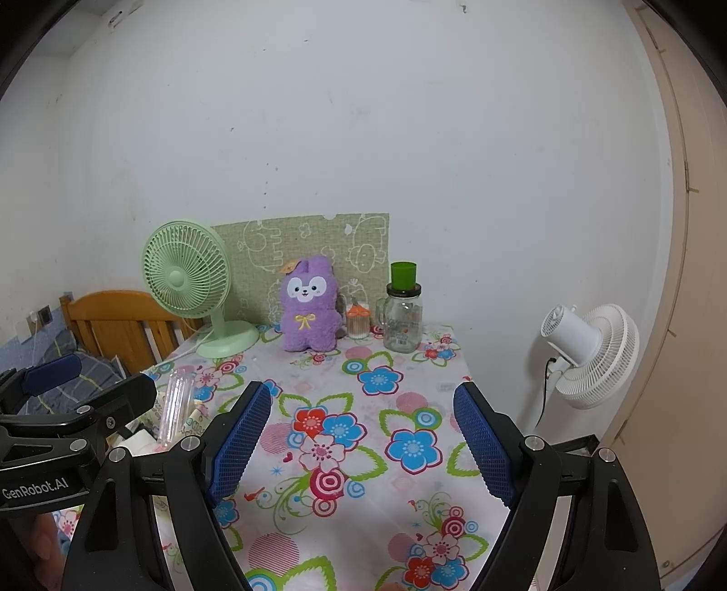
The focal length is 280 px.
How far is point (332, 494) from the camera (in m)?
0.291
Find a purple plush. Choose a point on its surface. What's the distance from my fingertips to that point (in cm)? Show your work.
Where the fingertips would meet: at (363, 388), depth: about 12.9 cm
Purple plush: at (311, 321), depth: about 59.5 cm
Ahead = object depth - fingertip depth = 59.5 - 12.9 = 46.6 cm
Right of the fingertips: about -10.7 cm
Down from the fingertips: about -1.6 cm
Distance = sqrt(ahead^2 + right^2 + down^2) = sqrt(46.6^2 + (-10.7)^2 + (-1.6)^2) = 47.8 cm
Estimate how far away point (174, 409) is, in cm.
28.2
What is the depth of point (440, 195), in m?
0.599
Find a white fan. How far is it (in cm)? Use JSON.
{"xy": [596, 345], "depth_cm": 49.9}
